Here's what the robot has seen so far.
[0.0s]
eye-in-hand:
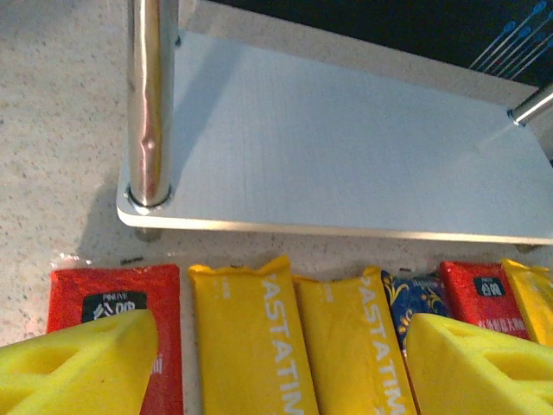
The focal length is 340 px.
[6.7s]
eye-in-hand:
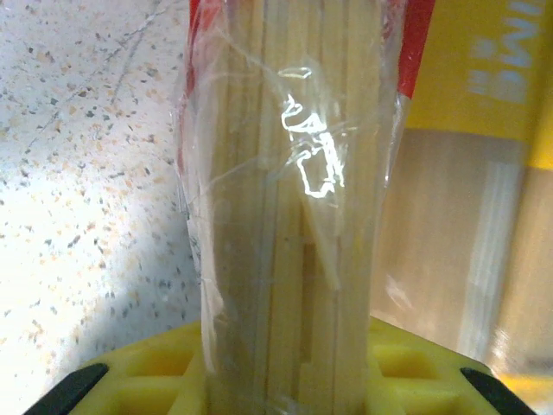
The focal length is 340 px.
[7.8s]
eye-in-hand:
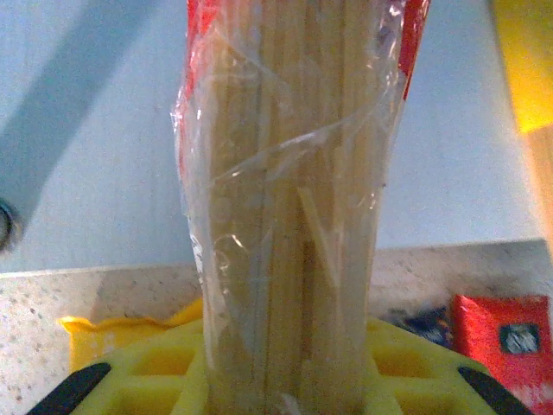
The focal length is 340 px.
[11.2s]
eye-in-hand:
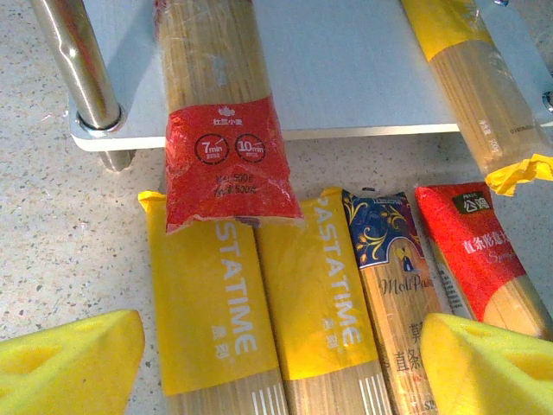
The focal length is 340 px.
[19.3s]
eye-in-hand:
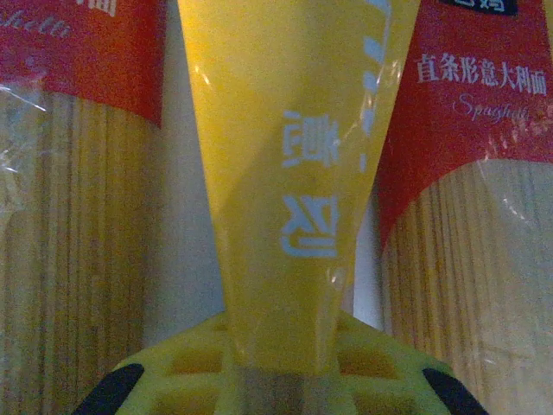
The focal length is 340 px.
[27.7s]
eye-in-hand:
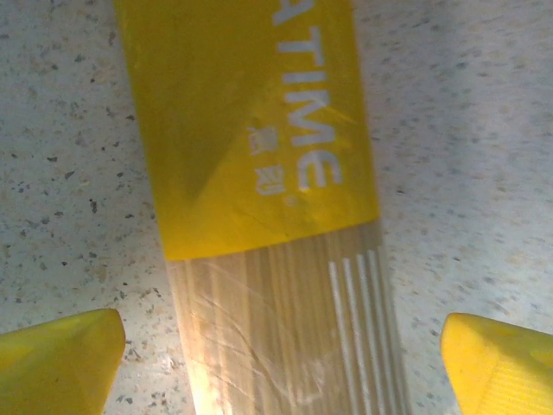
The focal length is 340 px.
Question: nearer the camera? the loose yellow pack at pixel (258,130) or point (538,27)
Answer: loose yellow pack at pixel (258,130)

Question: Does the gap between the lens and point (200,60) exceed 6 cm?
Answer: Yes

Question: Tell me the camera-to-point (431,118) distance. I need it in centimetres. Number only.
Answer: 15.1

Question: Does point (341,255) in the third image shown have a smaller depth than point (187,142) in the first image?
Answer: Yes

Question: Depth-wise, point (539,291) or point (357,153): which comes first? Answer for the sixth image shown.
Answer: point (357,153)

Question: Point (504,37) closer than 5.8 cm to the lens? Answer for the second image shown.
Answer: No

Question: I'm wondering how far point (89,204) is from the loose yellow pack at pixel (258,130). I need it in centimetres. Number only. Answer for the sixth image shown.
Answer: 7.0

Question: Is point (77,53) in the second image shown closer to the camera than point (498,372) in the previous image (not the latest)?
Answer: No

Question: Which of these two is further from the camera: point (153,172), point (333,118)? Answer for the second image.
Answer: point (153,172)

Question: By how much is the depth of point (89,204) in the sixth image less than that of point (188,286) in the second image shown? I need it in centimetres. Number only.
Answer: 3.5

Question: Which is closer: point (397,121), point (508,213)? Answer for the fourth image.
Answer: point (397,121)

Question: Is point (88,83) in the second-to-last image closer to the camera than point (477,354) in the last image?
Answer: No

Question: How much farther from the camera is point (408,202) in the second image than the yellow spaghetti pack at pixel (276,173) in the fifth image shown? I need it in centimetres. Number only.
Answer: 8.8

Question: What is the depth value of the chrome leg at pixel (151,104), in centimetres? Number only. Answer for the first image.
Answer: 17.0

